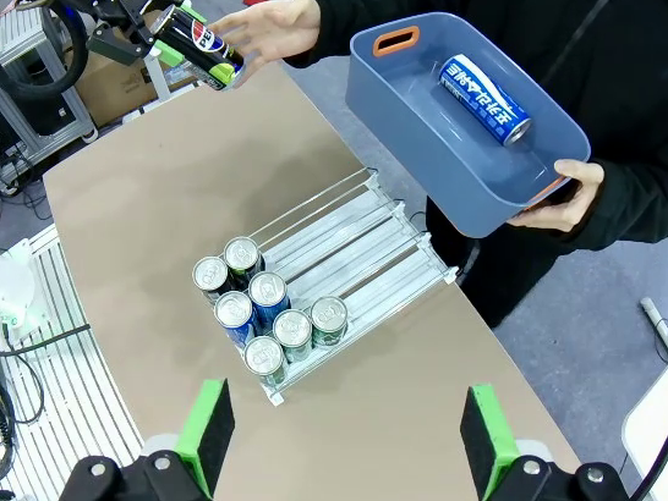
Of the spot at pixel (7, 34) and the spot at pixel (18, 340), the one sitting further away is the spot at pixel (7, 34).
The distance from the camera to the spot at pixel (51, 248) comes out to 35.4 inches.
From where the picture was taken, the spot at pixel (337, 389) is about 26.5 inches away.
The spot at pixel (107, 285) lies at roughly 28.7 inches from the camera.
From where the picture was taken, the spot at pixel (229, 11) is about 91.0 inches away.
